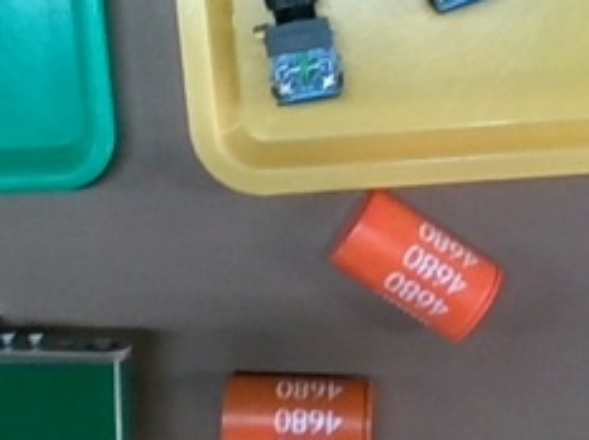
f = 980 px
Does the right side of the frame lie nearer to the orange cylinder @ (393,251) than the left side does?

Yes.

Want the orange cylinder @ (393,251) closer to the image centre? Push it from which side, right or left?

Right.

